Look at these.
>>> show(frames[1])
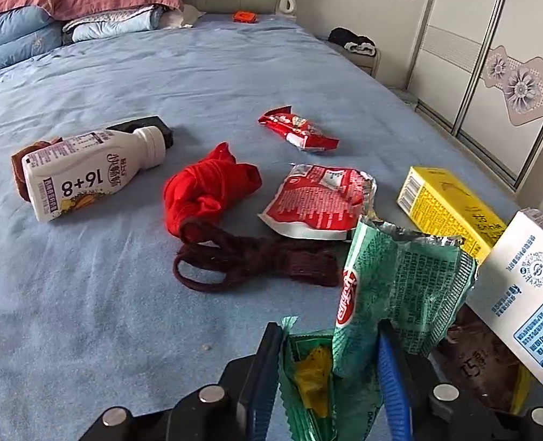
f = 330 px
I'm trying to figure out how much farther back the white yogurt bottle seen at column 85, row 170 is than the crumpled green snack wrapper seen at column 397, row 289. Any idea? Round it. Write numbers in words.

Fourteen centimetres

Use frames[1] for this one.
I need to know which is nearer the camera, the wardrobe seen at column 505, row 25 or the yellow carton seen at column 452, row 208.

The yellow carton

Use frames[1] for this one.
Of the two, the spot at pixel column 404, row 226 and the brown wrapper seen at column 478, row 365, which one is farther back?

The spot at pixel column 404, row 226

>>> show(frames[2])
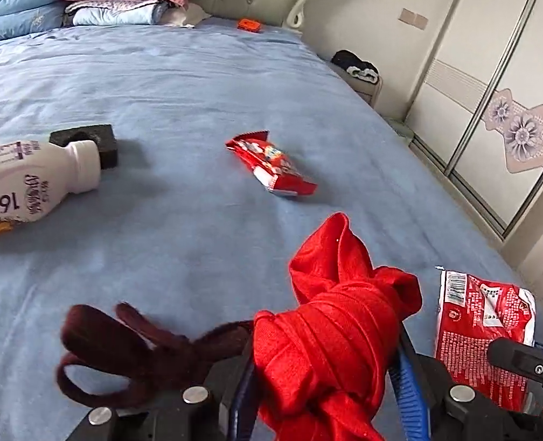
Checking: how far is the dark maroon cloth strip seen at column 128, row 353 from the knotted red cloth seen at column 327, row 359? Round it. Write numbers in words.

Nine centimetres

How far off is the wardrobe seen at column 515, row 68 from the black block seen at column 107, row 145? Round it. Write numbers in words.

One hundred seventy-five centimetres

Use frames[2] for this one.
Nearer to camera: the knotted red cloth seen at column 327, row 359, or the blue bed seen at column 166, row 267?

The knotted red cloth

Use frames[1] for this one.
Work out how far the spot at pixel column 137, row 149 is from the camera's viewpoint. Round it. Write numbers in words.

Twenty-seven centimetres

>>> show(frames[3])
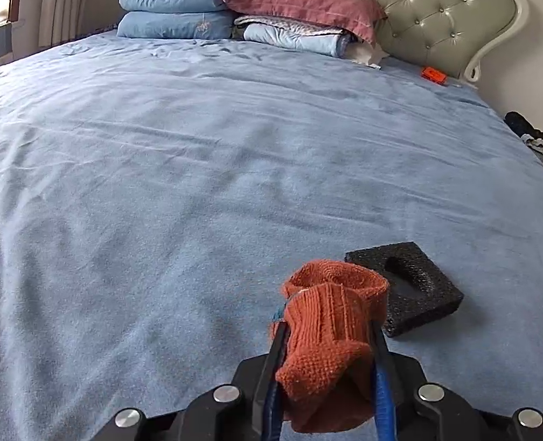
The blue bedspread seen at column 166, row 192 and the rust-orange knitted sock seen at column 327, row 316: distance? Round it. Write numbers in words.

Twenty-three centimetres

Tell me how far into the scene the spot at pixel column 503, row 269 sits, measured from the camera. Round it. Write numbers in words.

Twenty-six centimetres

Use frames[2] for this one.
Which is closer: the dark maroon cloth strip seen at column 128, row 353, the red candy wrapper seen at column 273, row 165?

The dark maroon cloth strip

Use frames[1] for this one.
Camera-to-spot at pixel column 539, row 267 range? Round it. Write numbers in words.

Ten centimetres

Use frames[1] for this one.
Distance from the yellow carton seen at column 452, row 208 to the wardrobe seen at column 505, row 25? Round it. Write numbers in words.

One hundred seventy centimetres

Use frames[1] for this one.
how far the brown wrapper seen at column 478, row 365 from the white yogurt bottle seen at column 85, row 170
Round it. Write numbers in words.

Thirty centimetres

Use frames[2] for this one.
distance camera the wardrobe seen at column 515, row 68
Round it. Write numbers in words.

One hundred eighteen centimetres

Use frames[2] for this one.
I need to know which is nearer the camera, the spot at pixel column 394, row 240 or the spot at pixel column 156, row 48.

The spot at pixel column 394, row 240

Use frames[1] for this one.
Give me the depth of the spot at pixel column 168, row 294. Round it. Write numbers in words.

Nineteen centimetres

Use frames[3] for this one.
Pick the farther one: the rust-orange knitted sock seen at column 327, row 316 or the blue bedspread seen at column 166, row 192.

The blue bedspread

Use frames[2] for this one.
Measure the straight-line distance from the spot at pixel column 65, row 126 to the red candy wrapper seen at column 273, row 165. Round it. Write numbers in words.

Twenty-six centimetres

